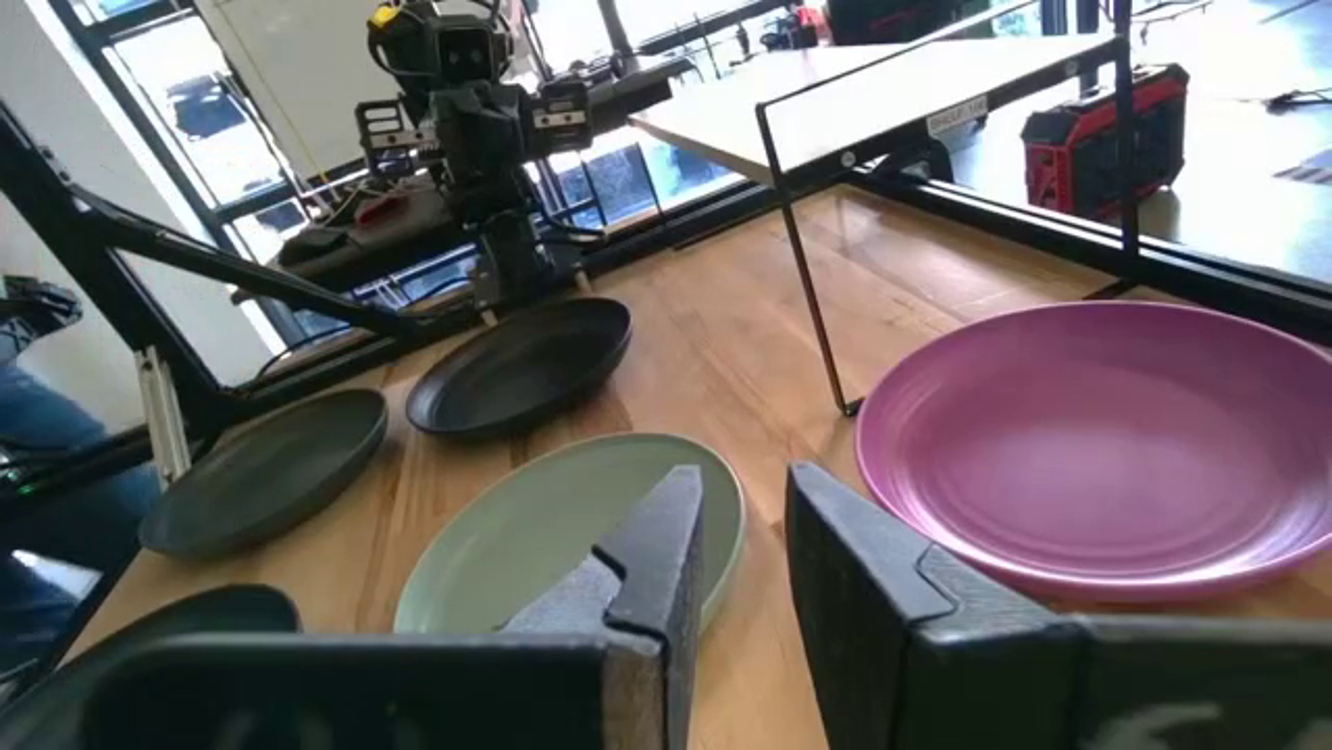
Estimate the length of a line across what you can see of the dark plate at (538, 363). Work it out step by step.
Physical size ≈ 18.8 cm
Edges: (417, 424), (629, 318)
Size in the image = √((629 - 417)² + (424 - 318)²) = 237 px
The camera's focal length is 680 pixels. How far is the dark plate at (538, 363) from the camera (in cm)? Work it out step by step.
Distance = focal length · physical size / size in the image = 680 · 18.8 / 237 = 53.9 cm
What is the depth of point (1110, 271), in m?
0.431
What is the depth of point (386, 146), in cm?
50.5
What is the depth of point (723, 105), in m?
0.563
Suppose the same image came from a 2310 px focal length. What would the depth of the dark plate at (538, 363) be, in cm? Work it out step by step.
Distance = focal length · physical size / size in the image = 2310 · 18.8 / 237 = 183.2 cm
